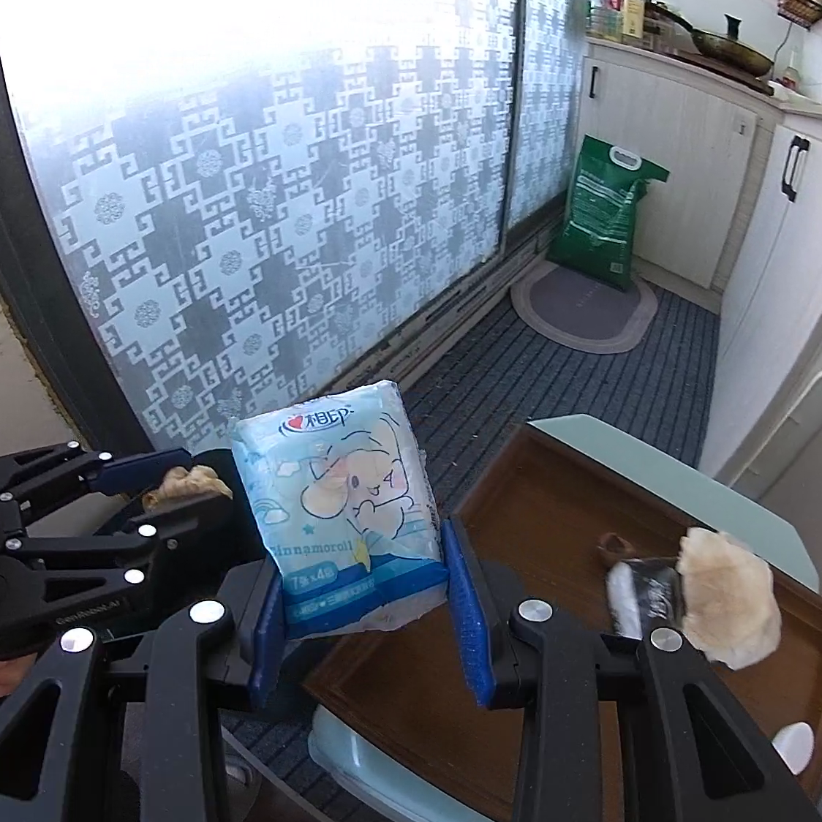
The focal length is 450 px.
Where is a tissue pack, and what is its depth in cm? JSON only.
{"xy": [333, 469], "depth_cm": 11.1}
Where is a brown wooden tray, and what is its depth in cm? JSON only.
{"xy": [540, 509], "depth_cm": 21.8}
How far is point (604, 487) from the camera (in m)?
0.21
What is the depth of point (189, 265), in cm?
41.4
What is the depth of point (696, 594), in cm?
14.5
